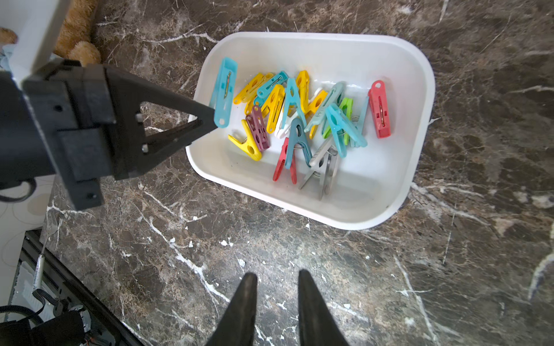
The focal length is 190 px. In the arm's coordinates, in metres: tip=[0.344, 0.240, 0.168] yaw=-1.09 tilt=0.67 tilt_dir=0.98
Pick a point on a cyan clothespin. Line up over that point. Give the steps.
Cyan clothespin: at (224, 87)
Going straight down, the gripper lands at: (322, 230)
Offset right in the image ≈ -0.063 m
Offset up in the image ≈ 0.125 m
Image right, in the arm's axes = (cos(yaw), sin(yaw)) = (cos(-1.09), sin(-1.09)) = (0.462, -0.887)
Image up, in the arm's axes = (-sin(yaw), cos(yaw)) = (0.887, 0.462)
Move = offset right × image right + offset up × image up = -0.063 × (0.462, -0.887) + 0.125 × (0.887, 0.462) = (0.082, 0.114) m
Goal = tip + move = (0.344, 0.240) + (0.082, 0.114) = (0.426, 0.354) m
Distance to move = √(0.082² + 0.114²) = 0.140 m
Lined up to begin with (within 0.02 m)? 0.140 ≥ 0.02, so no
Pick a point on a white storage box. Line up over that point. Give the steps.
White storage box: at (356, 59)
Going straight down, the gripper lands at: (322, 230)
Offset right in the image ≈ 0.045 m
Offset up in the image ≈ 0.169 m
Image right, in the arm's axes = (cos(yaw), sin(yaw)) = (cos(-1.09), sin(-1.09)) = (0.462, -0.887)
Image up, in the arm's axes = (-sin(yaw), cos(yaw)) = (0.887, 0.462)
Move = offset right × image right + offset up × image up = 0.045 × (0.462, -0.887) + 0.169 × (0.887, 0.462) = (0.171, 0.038) m
Goal = tip + move = (0.344, 0.240) + (0.171, 0.038) = (0.515, 0.278) m
Distance to move = √(0.171² + 0.038²) = 0.175 m
Lined up to begin with (within 0.02 m)? 0.175 ≥ 0.02, so no
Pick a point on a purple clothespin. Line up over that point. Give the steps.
Purple clothespin: at (254, 118)
Going straight down, the gripper lands at: (322, 230)
Offset right in the image ≈ -0.080 m
Offset up in the image ≈ 0.133 m
Image right, in the arm's axes = (cos(yaw), sin(yaw)) = (cos(-1.09), sin(-1.09)) = (0.462, -0.887)
Image up, in the arm's axes = (-sin(yaw), cos(yaw)) = (0.887, 0.462)
Move = offset right × image right + offset up × image up = -0.080 × (0.462, -0.887) + 0.133 × (0.887, 0.462) = (0.081, 0.132) m
Goal = tip + move = (0.344, 0.240) + (0.081, 0.132) = (0.425, 0.372) m
Distance to move = √(0.081² + 0.132²) = 0.155 m
Lined up to begin with (within 0.02 m)? 0.155 ≥ 0.02, so no
